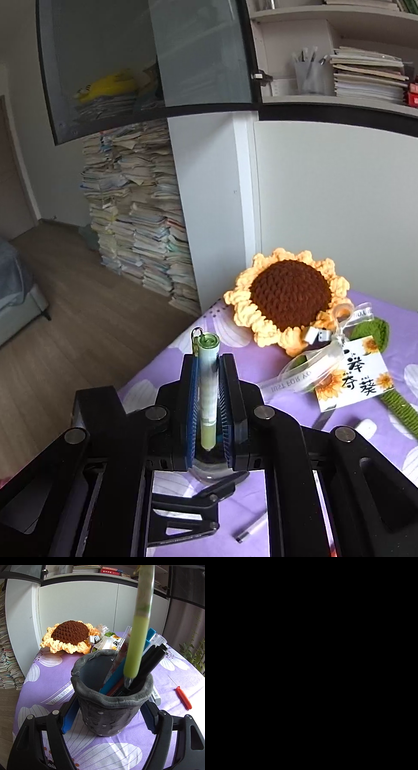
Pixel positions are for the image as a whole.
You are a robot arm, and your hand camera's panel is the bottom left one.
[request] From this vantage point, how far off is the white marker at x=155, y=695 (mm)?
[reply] 165 millimeters, roughly.
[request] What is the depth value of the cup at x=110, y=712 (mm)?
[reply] It's about 60 millimeters away.
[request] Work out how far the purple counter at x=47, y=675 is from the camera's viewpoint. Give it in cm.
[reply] It's about 21.0 centimeters away.
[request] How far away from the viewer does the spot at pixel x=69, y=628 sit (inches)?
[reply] About 10.4 inches.
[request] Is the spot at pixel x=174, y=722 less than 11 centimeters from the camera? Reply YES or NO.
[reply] YES
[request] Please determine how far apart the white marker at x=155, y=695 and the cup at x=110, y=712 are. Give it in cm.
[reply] Roughly 14.6 centimeters.
